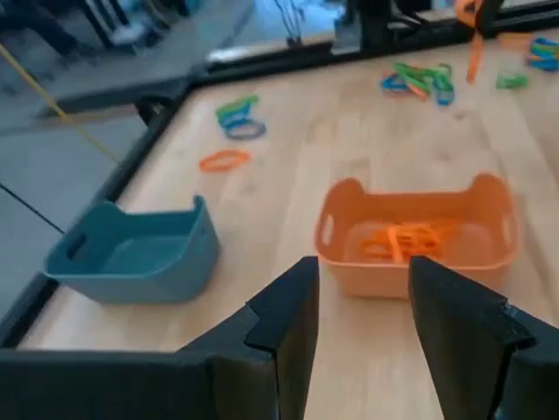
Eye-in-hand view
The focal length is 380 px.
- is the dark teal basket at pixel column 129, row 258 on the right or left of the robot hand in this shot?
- Left
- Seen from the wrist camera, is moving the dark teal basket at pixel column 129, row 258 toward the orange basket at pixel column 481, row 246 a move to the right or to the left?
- Right
